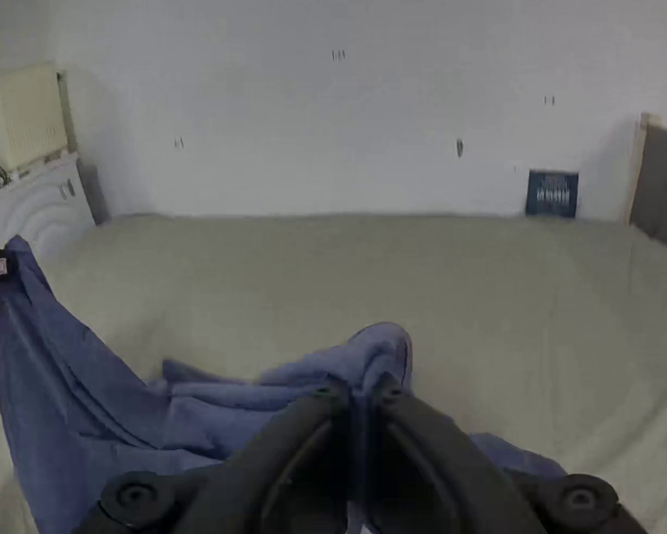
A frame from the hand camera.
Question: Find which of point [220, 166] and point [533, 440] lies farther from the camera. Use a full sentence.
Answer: Ranking point [220, 166] and point [533, 440] by depth, the farther comes out as point [220, 166].

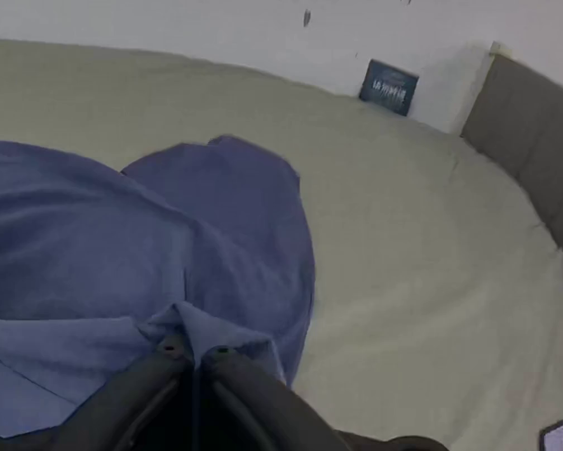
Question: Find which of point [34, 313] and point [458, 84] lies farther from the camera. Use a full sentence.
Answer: Ranking point [34, 313] and point [458, 84] by depth, the farther comes out as point [458, 84].

